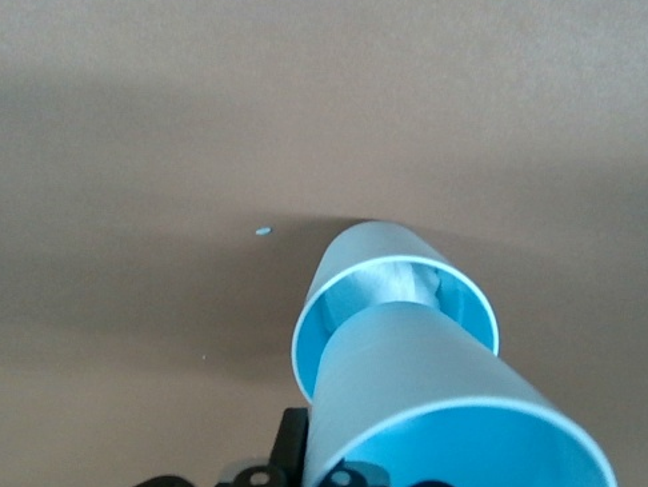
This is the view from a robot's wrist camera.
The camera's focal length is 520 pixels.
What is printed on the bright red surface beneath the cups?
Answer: The surface is brown rather than red, and it has no visible print.
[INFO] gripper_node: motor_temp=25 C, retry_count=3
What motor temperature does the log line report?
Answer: 25 C
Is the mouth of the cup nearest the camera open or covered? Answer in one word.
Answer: Open
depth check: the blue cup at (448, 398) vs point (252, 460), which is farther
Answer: Point (252, 460)
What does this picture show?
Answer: Two light-blue cups are seen close together over a plain brown surface, with black gripper parts at the bottom edge and a small pale speck lying nearby.
